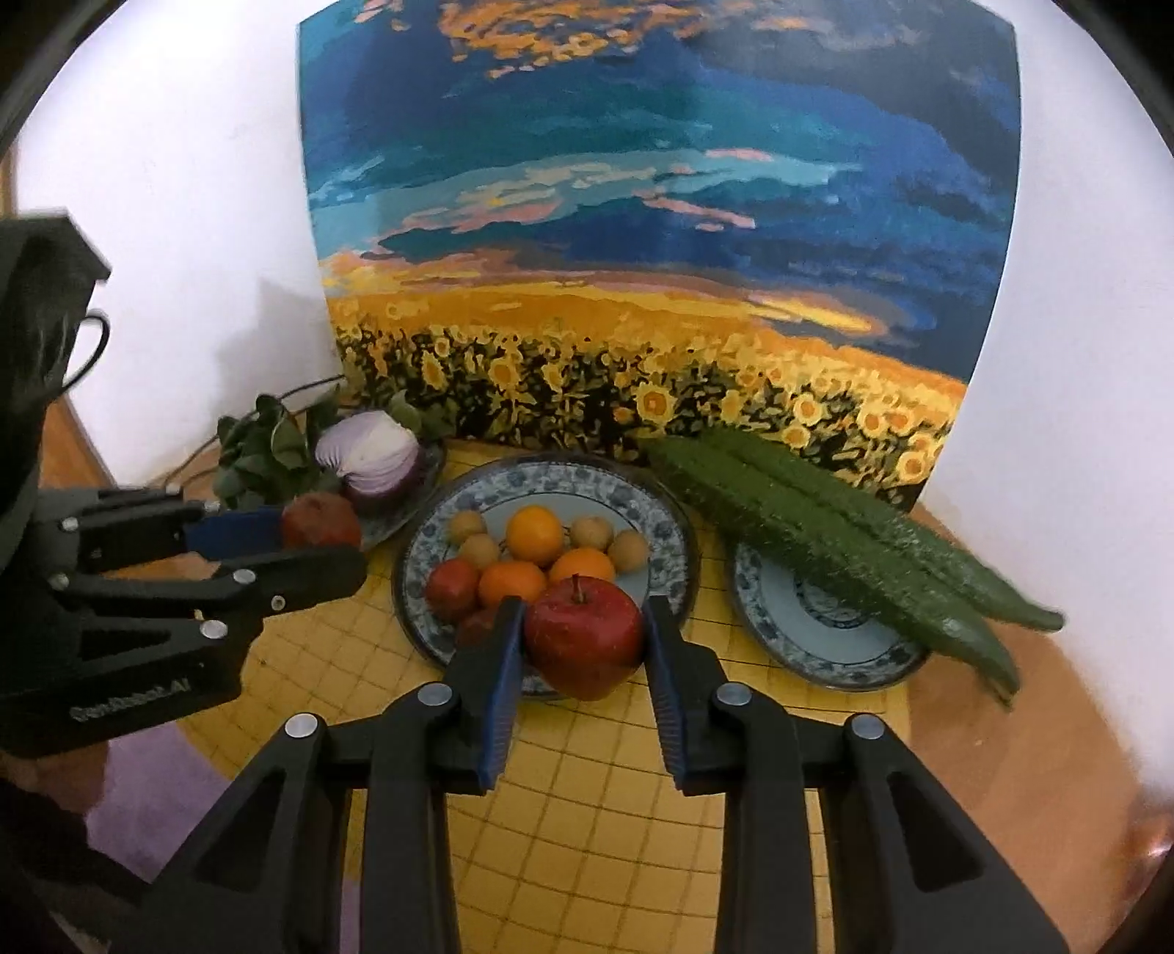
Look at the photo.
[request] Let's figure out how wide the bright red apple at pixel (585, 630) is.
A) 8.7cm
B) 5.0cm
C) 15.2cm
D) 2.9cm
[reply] D
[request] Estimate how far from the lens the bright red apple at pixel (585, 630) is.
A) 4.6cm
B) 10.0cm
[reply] B
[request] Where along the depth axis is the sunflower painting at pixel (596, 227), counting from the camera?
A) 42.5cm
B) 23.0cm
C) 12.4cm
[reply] B
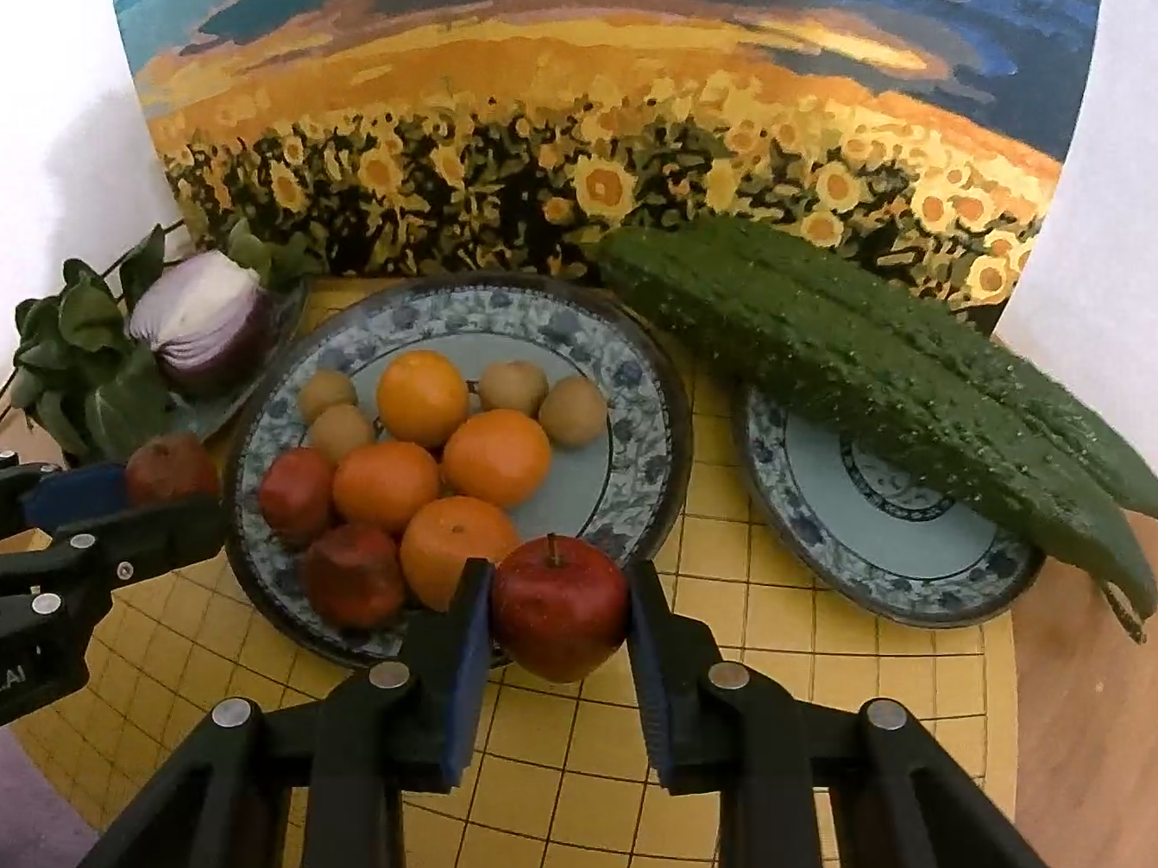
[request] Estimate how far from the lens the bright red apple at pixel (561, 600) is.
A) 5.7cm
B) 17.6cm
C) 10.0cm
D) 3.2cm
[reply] C
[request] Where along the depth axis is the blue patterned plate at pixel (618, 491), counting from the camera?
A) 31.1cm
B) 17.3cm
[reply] B
